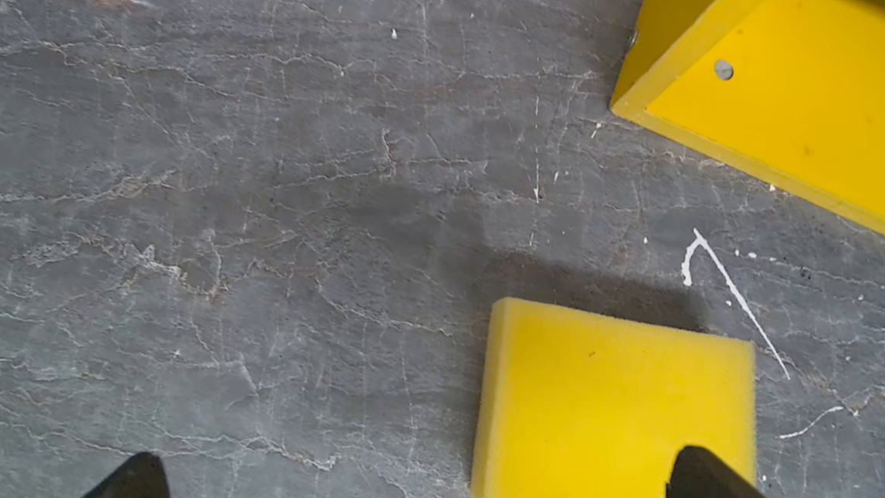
In a horizontally flipped print of this photo, which half, left or right, should you tell a friend to check for the yellow sponge at pixel 610,419?
left

After a left-right mirror of this image, would the yellow sponge at pixel 610,419 sit in the left or right half?
left

